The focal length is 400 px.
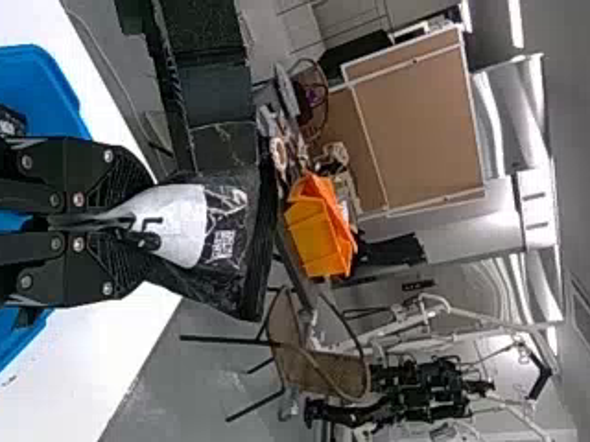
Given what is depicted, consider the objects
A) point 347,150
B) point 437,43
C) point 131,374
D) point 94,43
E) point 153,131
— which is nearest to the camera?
point 131,374

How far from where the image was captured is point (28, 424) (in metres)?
0.40

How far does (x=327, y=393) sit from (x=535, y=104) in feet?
11.45

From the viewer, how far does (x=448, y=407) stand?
2.84 meters

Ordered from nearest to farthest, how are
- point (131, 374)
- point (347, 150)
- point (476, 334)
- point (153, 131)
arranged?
1. point (131, 374)
2. point (153, 131)
3. point (347, 150)
4. point (476, 334)

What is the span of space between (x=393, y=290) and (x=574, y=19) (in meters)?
3.22

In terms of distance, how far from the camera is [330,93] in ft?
10.64

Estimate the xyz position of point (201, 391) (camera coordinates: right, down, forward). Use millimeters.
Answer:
(-468, 856, 1989)

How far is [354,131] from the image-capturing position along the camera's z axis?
132.47 inches

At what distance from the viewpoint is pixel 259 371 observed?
2.59 metres

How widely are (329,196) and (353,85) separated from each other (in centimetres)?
209.5

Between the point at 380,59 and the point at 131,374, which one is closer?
the point at 131,374

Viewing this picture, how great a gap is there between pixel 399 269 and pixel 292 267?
3.96m

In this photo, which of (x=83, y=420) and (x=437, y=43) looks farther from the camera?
(x=437, y=43)

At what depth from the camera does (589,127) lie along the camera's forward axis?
10.978 feet

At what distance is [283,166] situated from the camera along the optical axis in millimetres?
1389

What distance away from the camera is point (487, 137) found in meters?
4.02

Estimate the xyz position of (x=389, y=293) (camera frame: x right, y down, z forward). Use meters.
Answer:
(1.177, 0.908, 5.029)

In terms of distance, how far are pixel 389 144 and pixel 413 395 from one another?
1953 mm

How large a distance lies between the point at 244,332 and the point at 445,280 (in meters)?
3.26

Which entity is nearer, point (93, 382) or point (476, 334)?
point (93, 382)

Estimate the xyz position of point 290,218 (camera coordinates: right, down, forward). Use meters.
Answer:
(-0.017, -0.010, 1.385)

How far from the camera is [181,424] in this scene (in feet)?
5.87
